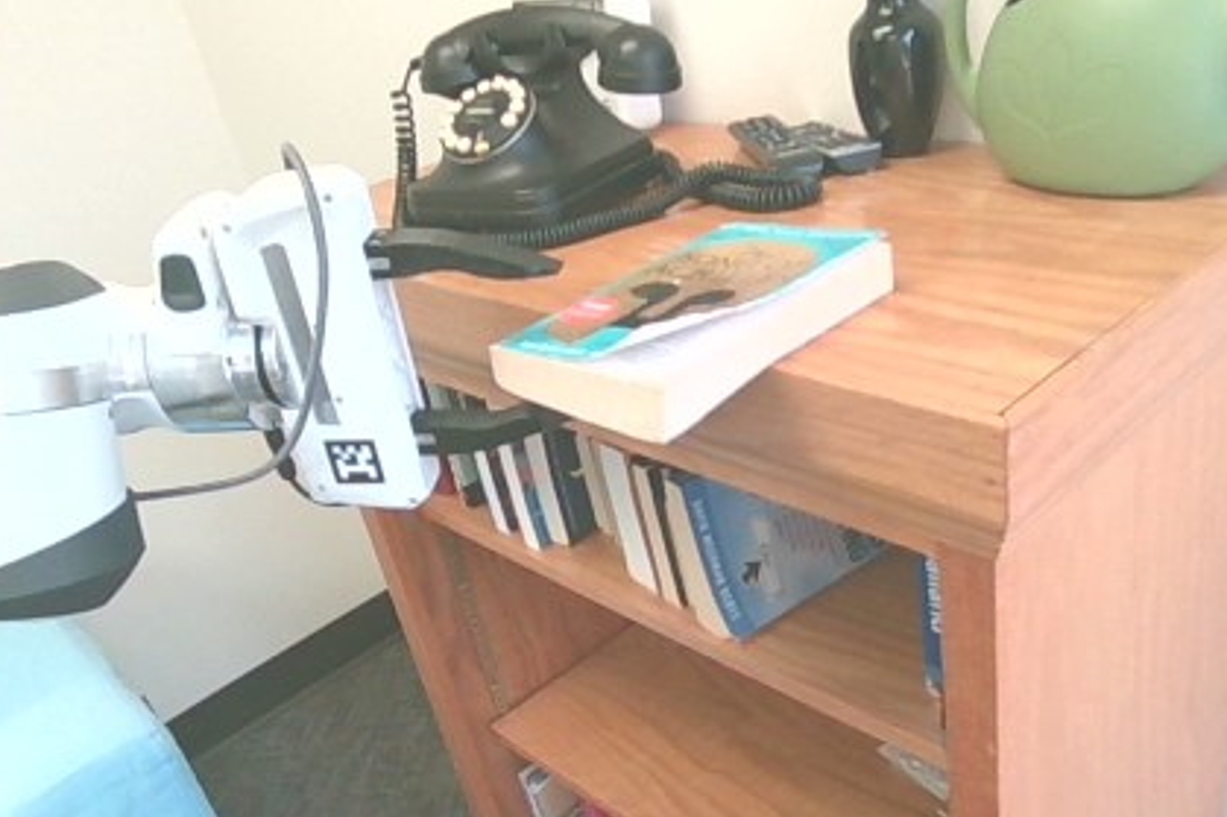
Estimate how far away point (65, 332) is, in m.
0.560
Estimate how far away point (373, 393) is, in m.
0.643
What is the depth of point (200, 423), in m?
0.641
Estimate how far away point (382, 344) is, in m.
0.627
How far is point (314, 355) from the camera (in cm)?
63.5
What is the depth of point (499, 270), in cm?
59.9
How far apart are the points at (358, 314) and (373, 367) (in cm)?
3.2
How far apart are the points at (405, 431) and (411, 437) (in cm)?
0.7
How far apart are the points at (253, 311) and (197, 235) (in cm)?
4.6
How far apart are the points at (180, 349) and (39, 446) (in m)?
0.090
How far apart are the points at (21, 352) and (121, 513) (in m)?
0.093
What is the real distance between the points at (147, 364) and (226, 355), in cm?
4.9
